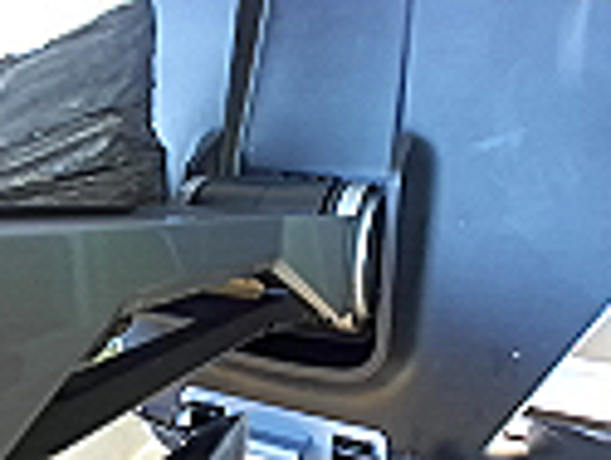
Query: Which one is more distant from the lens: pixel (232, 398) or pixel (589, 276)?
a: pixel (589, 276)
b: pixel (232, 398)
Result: b
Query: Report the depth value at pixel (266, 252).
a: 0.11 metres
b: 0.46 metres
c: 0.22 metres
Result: c
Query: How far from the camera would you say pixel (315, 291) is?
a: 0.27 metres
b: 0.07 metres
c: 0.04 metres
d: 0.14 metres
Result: a
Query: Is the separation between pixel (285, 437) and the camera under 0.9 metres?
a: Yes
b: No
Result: a
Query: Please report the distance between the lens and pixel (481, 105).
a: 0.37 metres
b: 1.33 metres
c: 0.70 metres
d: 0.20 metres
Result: a
